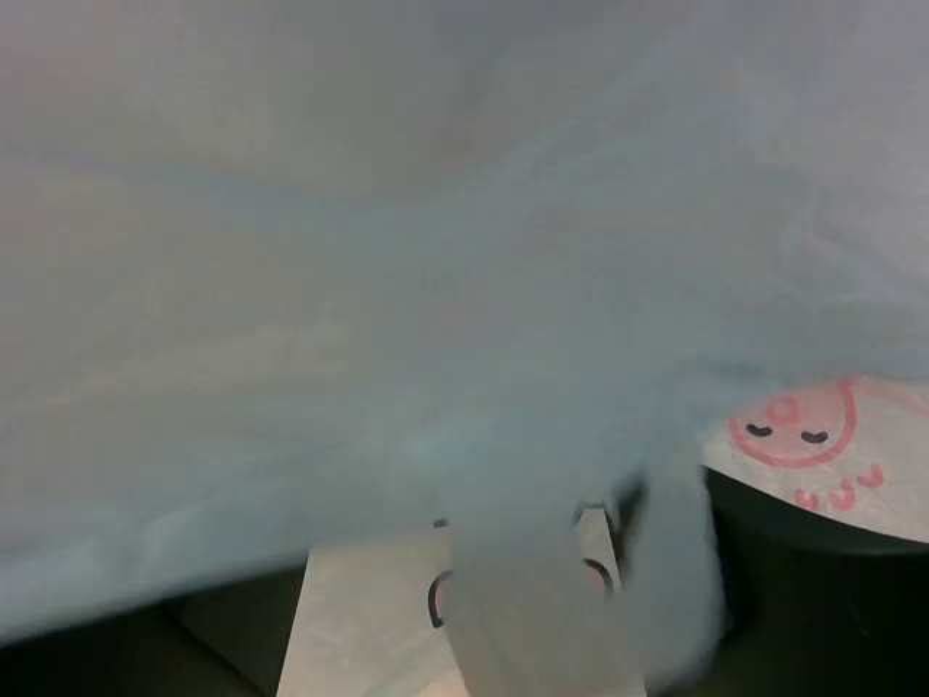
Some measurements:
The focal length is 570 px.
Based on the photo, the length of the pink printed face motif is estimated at 3 cm.
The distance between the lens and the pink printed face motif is 17 cm.
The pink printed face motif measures 2 cm across.
